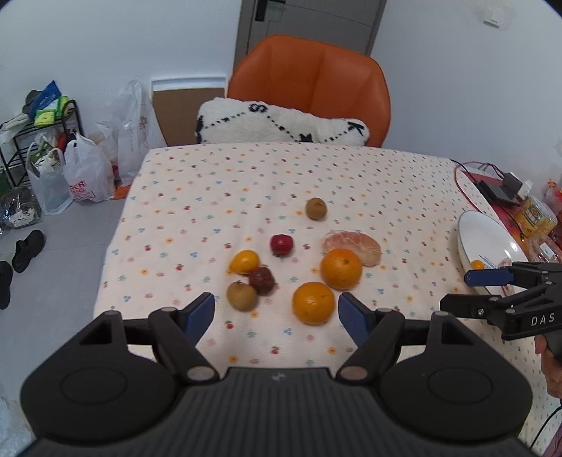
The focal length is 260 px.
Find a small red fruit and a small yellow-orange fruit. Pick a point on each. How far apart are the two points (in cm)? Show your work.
Small red fruit: pixel (281, 244), depth ≈ 26.7 cm
Small yellow-orange fruit: pixel (244, 261), depth ≈ 24.6 cm
Gap in the image plane ≈ 3.8 cm
Depth gap = 26.7 - 24.6 = 2.1 cm
Straight-line distance = √(gap in the image plane² + depth gap²) = √(3.8² + 2.1²) = 4.3 cm
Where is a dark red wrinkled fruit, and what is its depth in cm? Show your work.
Pixel: (261, 280)
Edge pixels: (254, 270), (271, 291)
Apparent size = √((271 - 254)² + (291 - 270)²) = 27 px
True size ≈ 2.5 cm
Depth = focal length × true size / apparent size = 260 × 2.5 / 27 = 24.1 cm
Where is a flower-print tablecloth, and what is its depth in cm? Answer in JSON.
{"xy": [210, 182], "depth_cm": 34.2}
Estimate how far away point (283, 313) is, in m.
0.236
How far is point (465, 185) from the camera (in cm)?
49.6
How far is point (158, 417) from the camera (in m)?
0.041
